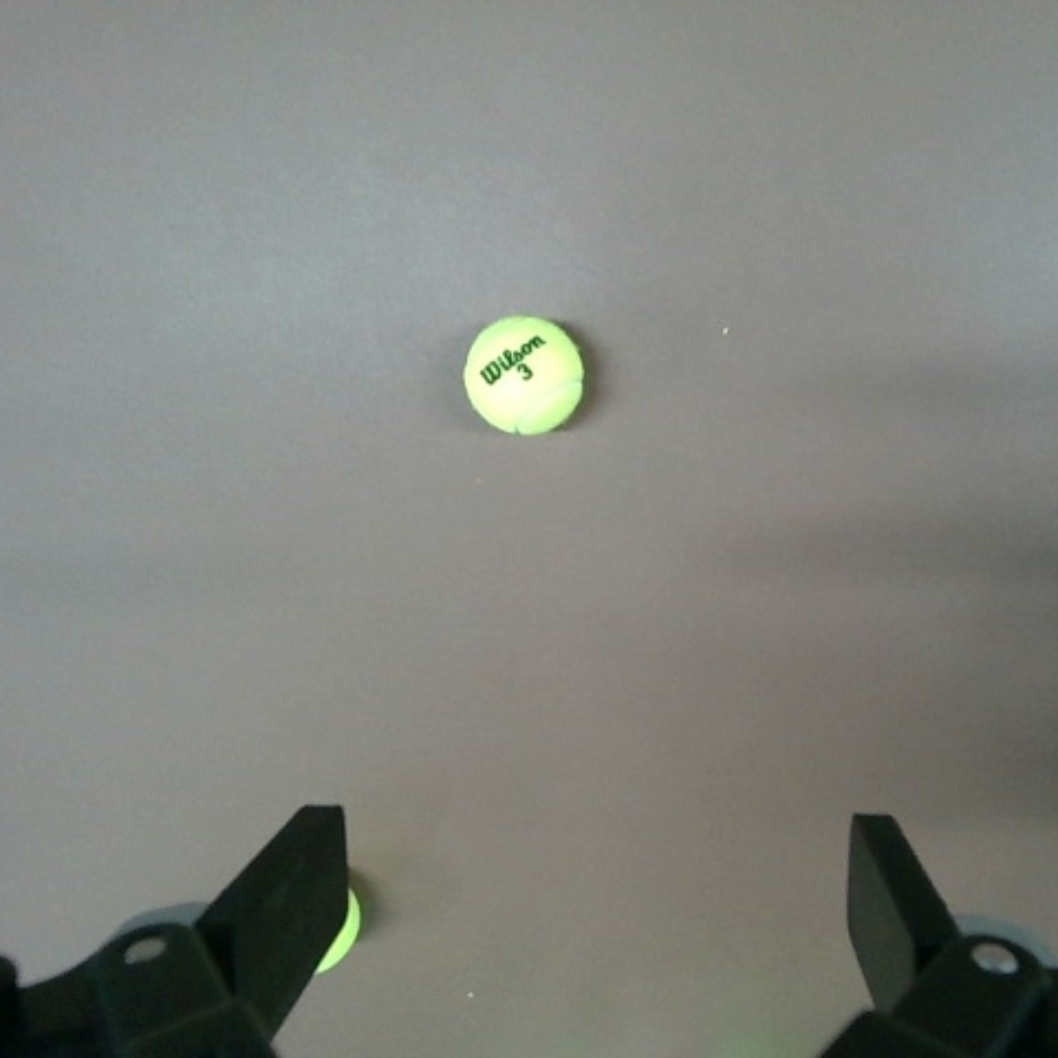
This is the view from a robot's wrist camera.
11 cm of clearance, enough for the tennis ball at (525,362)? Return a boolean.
True

